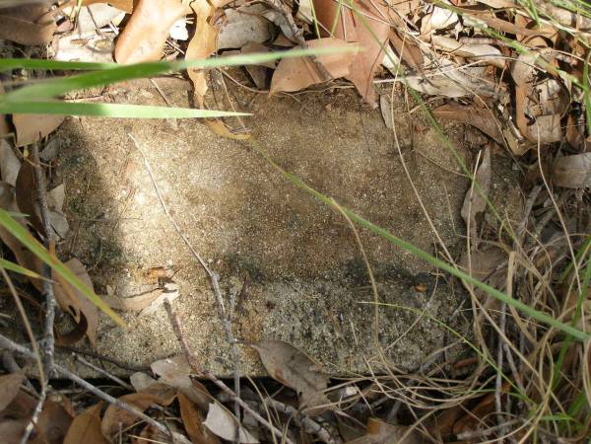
**Question:** Tell me the actual length of the bare stick at pixel (208, 271). A rough figure will do.
**Answer:** 255 millimeters

**Question:** How far is it from the dry fallen leaf at pixel (478, 195) over to the bare stick at pixel (208, 271)? A rough figure will do.
**Answer:** 260 millimeters

**Question:** How wide is the dry fallen leaf at pixel (478, 195) from the gripper's point of view? A rough figure will do.
**Answer:** 19 millimeters

**Question:** So how far away from us is the flat stone marker at pixel (266, 227) in this picture? A rough figure will do.
**Answer:** 813 millimeters

